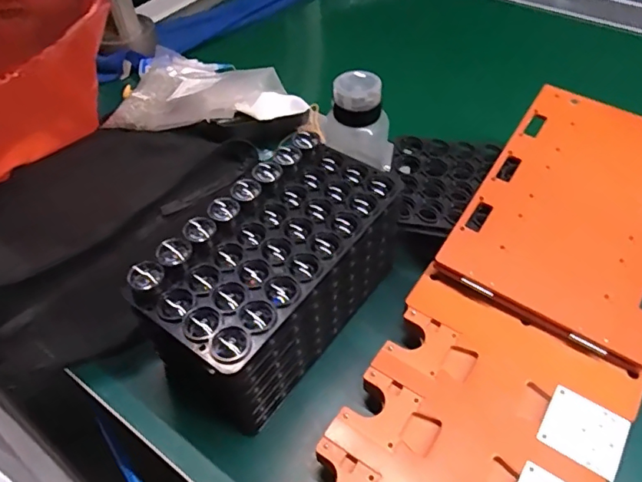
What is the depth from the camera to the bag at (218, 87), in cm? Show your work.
Opposite edges: (126, 98), (308, 110)
True size across the view ≈ 22.3 cm
Size in the image = √((308 - 126)² + (110 - 98)²) = 182 px
Focal length ≈ 500 px
Depth = focal length × true size / size in the image = 500 × 22.3 / 182 = 61.3 cm
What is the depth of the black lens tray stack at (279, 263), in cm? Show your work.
Opposite edges: (354, 158), (176, 378)
True size across the view ≈ 21.4 cm
Size in the image = √((354 - 176)² + (378 - 158)²) = 283 px
Depth = focal length × true size / size in the image = 500 × 21.4 / 283 = 37.8 cm
